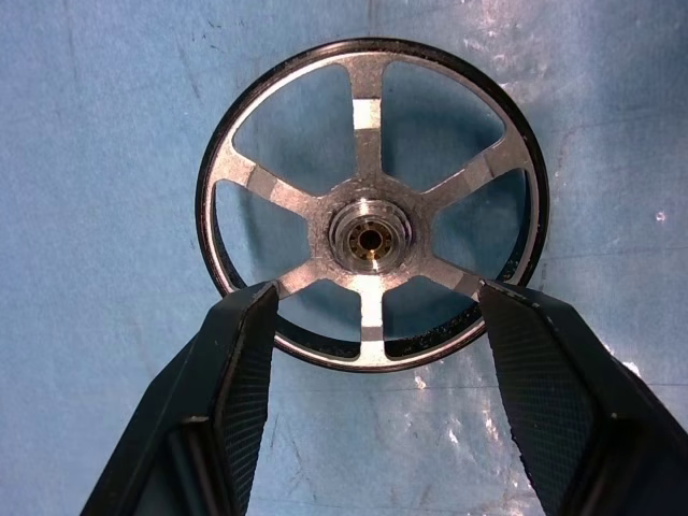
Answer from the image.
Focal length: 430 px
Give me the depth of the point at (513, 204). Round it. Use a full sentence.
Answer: The point at (513, 204) lies at roughly 12 cm from the camera.
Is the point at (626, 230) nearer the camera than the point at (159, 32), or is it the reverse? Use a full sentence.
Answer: Checking the point at (626, 230) against the point at (159, 32), the one with less depth is the point at (626, 230).
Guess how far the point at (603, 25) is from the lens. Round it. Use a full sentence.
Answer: Relative to the camera, the point at (603, 25) sits at a depth of 10 cm.
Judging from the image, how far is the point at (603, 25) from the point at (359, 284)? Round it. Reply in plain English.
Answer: Straight-line distance, the point at (603, 25) to the point at (359, 284): 9 cm.
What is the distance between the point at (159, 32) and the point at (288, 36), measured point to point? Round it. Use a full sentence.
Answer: The Euclidean distance from the point at (159, 32) to the point at (288, 36) measures 5 cm.
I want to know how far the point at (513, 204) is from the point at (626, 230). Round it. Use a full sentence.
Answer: Measured point to point, the point at (513, 204) and the point at (626, 230) are 3 cm apart.
